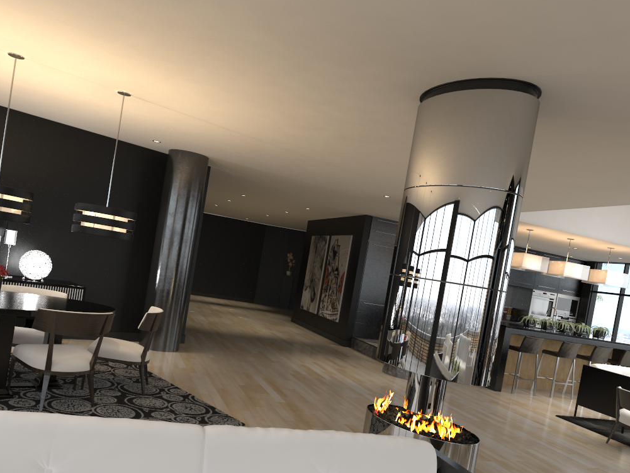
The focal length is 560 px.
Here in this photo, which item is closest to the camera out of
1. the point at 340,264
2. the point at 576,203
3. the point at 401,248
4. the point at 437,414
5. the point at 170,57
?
the point at 437,414

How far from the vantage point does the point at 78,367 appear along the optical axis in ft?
14.3

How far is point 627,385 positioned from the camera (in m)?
6.99

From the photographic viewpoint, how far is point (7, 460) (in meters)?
1.66

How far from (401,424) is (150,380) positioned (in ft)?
10.4

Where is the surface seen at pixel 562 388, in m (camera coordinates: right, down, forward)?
(4.51, 2.77, 9.89)

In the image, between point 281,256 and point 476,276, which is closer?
point 476,276

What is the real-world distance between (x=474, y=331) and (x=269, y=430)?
1.71 meters

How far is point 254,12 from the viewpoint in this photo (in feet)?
10.3

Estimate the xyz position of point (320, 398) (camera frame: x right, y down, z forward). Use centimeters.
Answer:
(6, 184, 617)

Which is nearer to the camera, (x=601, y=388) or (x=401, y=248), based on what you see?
(x=401, y=248)

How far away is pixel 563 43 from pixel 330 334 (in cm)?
972

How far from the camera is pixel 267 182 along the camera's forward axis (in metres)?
9.32

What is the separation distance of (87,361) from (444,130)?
3284 millimetres

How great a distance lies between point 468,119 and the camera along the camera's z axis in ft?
11.4

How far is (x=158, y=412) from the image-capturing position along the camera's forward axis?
182 inches

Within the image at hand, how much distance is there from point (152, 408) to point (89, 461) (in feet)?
10.3

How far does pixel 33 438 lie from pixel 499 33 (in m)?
2.71

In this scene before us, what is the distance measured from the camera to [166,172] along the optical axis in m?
7.70

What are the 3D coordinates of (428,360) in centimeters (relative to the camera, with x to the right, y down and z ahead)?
(70, 76, 337)

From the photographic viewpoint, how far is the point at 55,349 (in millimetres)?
4467

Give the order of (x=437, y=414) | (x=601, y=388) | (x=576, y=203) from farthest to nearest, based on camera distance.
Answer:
(x=601, y=388)
(x=576, y=203)
(x=437, y=414)

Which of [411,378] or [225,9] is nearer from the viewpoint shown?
[225,9]
